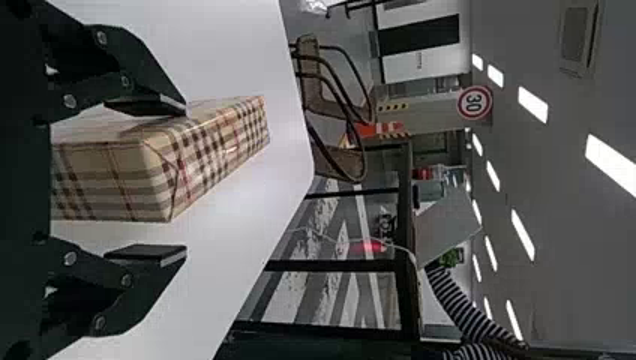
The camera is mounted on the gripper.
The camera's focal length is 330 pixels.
Estimate depth: pixel x=552, y=195. Reply in plain English.
Roughly 4.34 meters from the viewpoint.
Which sits in front relative to the camera, pixel x=233, y=95 or pixel x=612, y=230? Reply in plain English.
That's pixel x=233, y=95.
What distance is pixel x=513, y=186 from the camera at? Reply in plain English.
Around 6.07 meters.
